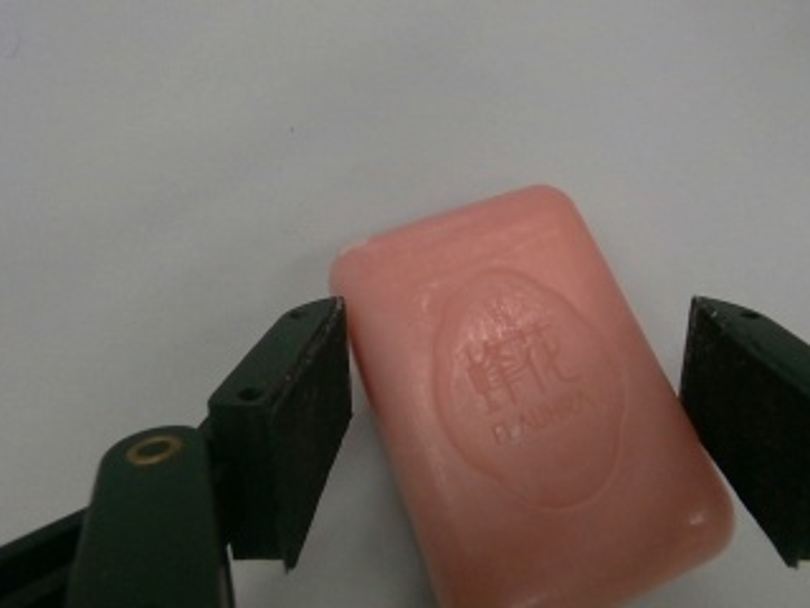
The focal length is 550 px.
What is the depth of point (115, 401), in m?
0.12
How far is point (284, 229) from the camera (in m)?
0.14
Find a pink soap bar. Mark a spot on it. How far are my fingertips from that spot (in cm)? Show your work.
Where the fingertips would meet: pixel (505, 340), depth: about 11.4 cm
Pink soap bar: pixel (568, 502), depth: about 9.1 cm
Ahead = object depth - fingertip depth = 9.1 - 11.4 = -2.3 cm
Right of the fingertips: about 0.9 cm
Down from the fingertips: about 2.5 cm
Distance = sqrt(ahead^2 + right^2 + down^2) = sqrt((-2.3)^2 + 0.9^2 + 2.5^2) = 3.5 cm
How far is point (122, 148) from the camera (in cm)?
14.2
